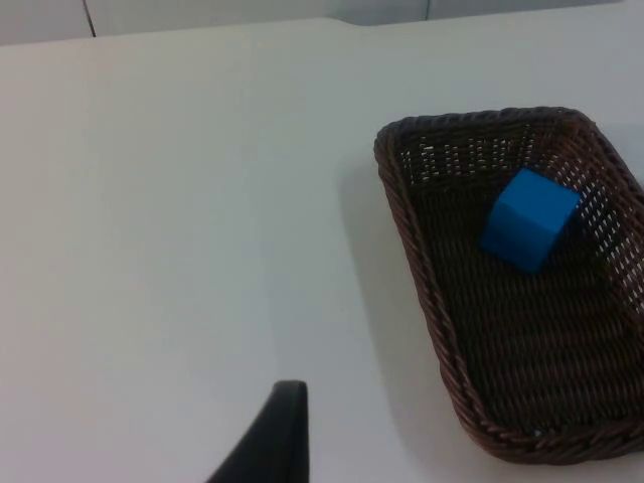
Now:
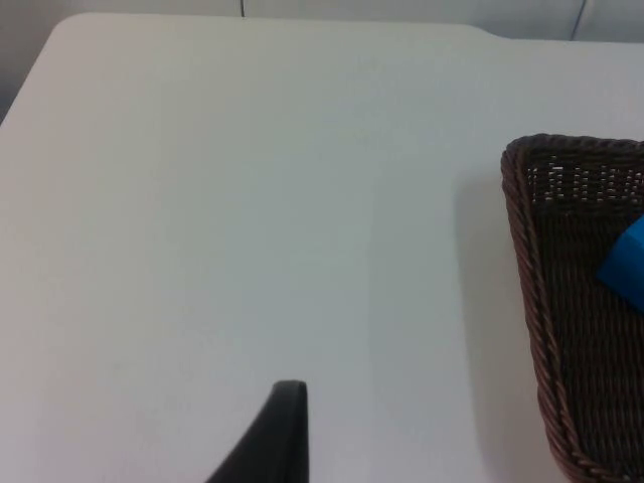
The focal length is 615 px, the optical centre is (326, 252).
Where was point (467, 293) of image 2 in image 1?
[363, 283]
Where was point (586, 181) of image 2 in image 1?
[456, 156]
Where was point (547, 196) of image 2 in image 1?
[424, 176]
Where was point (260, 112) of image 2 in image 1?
[126, 133]
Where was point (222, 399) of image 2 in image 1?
[130, 442]
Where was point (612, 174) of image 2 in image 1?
[479, 145]
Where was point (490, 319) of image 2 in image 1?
[389, 305]
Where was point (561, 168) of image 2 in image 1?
[432, 147]
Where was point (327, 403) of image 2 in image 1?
[241, 422]
